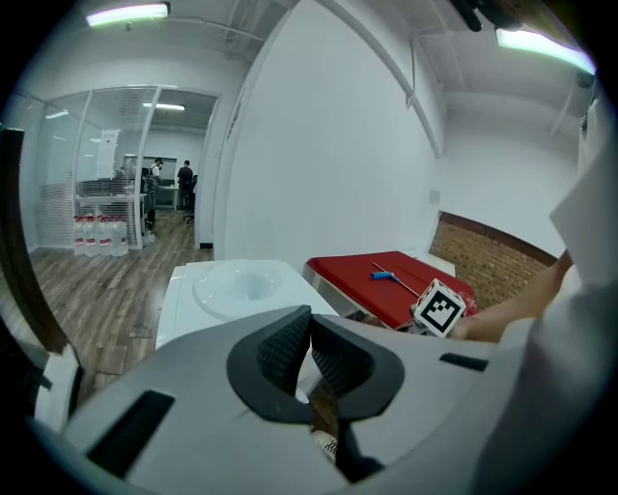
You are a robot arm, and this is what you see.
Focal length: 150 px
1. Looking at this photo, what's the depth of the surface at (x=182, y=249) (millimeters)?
1832 mm
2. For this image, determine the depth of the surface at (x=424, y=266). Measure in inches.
41.8 in
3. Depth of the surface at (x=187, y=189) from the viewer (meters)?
2.937 m
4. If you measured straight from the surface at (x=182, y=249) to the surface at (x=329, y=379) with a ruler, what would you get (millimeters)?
2627 mm
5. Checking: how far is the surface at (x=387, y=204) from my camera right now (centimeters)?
100.0 cm
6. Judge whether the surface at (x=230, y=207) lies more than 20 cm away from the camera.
yes
